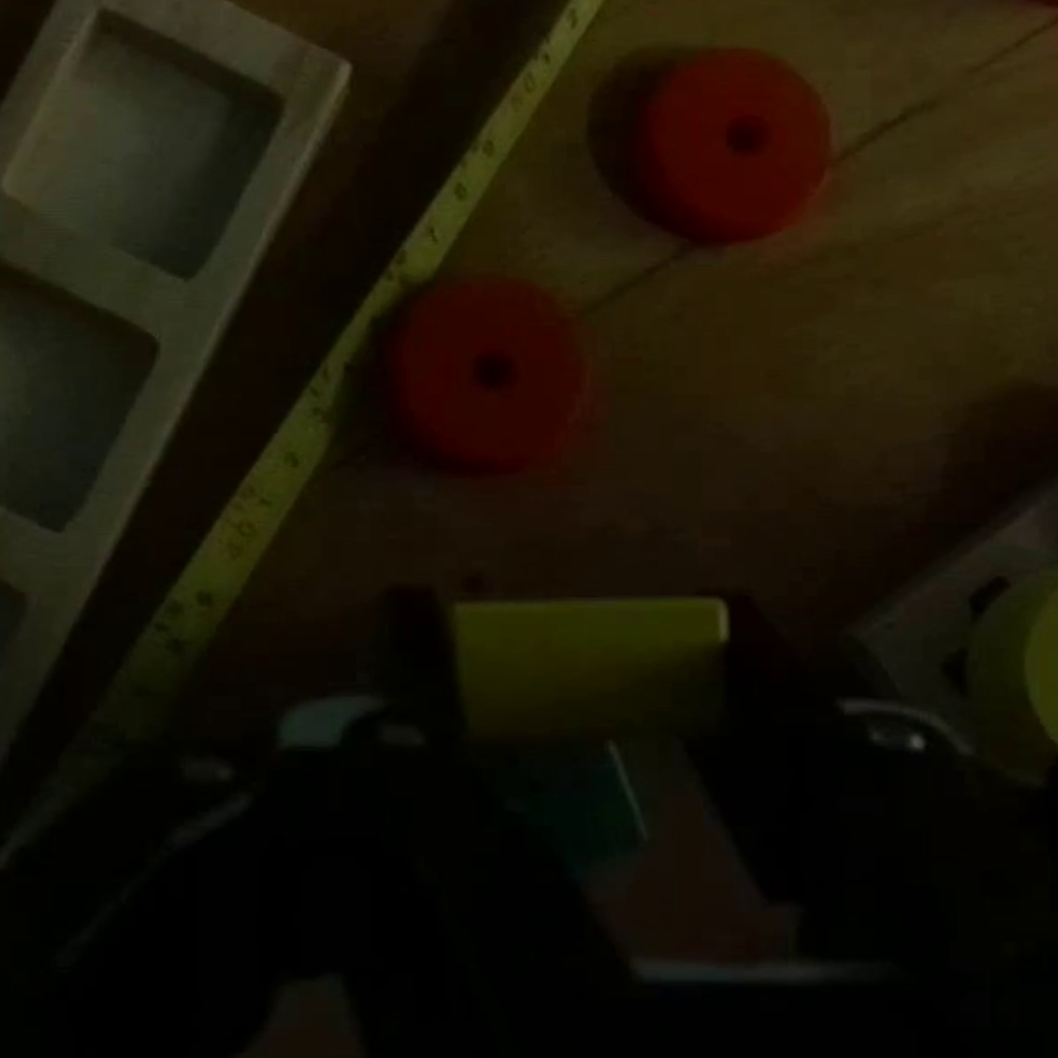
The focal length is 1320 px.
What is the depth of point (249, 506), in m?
0.241
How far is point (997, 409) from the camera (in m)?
0.257
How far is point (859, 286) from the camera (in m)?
0.259
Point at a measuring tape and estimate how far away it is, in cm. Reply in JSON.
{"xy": [162, 659], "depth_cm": 23.9}
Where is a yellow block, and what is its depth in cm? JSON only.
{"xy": [594, 668], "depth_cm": 15.1}
